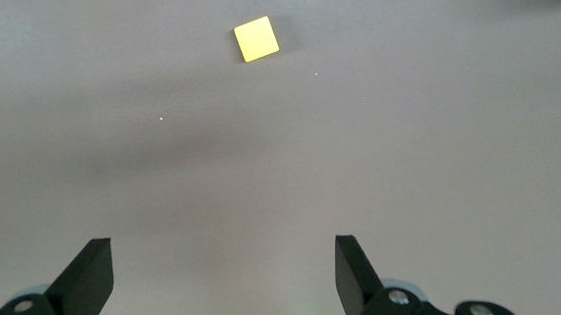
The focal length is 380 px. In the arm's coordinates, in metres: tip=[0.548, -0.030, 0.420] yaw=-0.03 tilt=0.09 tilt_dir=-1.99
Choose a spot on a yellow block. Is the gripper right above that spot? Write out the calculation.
Yellow block: pixel (256, 35)
Where the gripper would land: (248, 89)
Error right in the image ~ 0.013 m
Error up in the image ~ 0.081 m
Image right, in the arm's axes = (cos(yaw), sin(yaw)) = (cos(-0.03), sin(-0.03)) = (1.000, -0.030)
Image up, in the arm's axes = (-sin(yaw), cos(yaw)) = (0.030, 1.000)
Move = error right * image right + error up * image up = 0.013 * (1.000, -0.030) + 0.081 * (0.030, 1.000) = (0.015, 0.081) m
New position = tip + move = (0.548, -0.030) + (0.015, 0.081) = (0.563, 0.051) m
Length of the move = sqrt(0.015**2 + 0.081**2) = 0.082 m
Lined up (within 0.02 m)? 0.082 >= 0.02, so no
